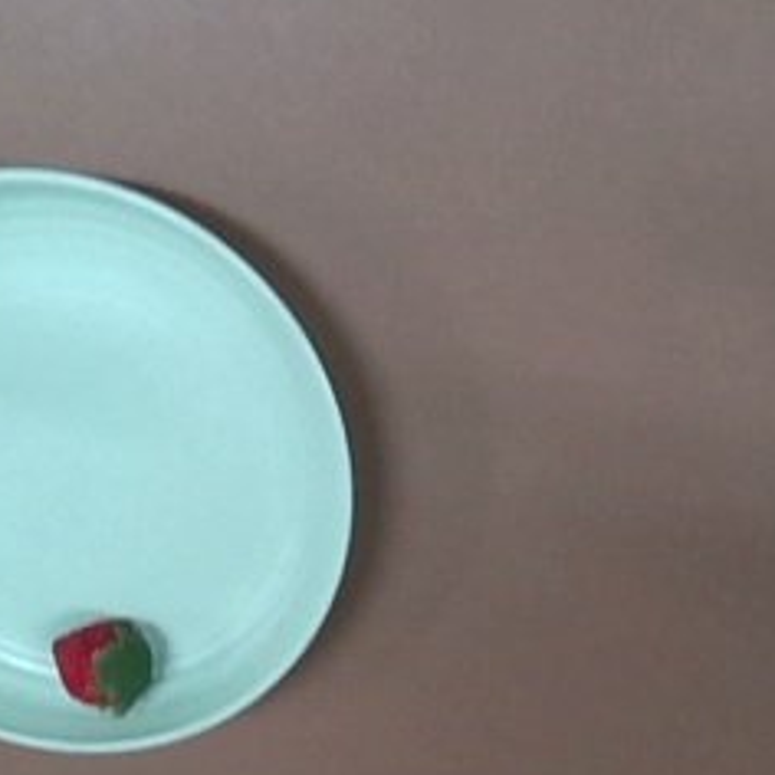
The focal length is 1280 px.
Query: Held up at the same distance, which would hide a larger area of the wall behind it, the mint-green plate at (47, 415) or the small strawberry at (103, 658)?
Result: the mint-green plate
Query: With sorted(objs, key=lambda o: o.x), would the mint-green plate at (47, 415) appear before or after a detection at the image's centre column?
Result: before
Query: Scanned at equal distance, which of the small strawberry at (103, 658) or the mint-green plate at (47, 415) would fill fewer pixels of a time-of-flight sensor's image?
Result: the small strawberry
